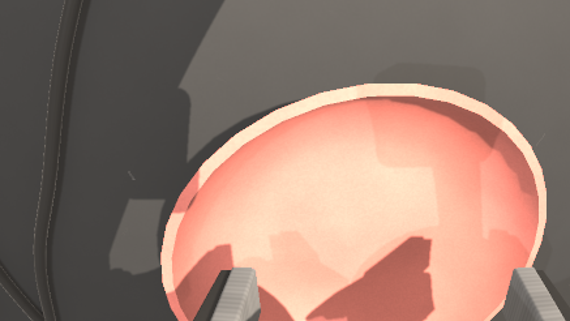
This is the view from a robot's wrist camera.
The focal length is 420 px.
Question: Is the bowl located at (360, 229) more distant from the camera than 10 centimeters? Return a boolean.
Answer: true

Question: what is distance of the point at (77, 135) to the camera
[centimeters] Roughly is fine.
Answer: Maybe 12 centimeters.

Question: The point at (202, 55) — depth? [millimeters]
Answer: Close to 112 millimeters.

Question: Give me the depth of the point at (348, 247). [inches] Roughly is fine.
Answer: I'd say 6 inches.

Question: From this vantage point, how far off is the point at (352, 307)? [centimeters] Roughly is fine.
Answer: Approximately 16 centimeters.

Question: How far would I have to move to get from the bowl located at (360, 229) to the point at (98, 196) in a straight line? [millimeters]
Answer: My estimate is 90 millimeters.

